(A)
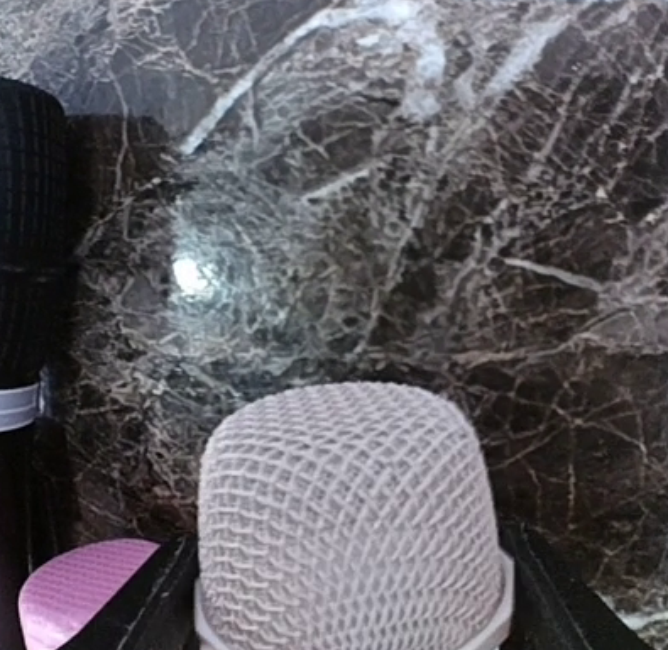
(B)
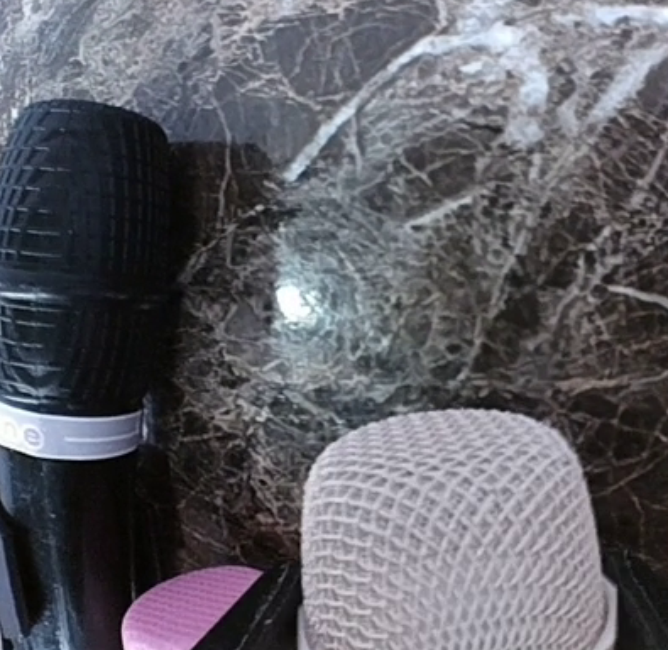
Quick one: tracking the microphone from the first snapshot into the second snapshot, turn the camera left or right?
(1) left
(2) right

(2) right

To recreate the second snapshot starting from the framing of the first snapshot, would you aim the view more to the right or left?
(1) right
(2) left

(2) left

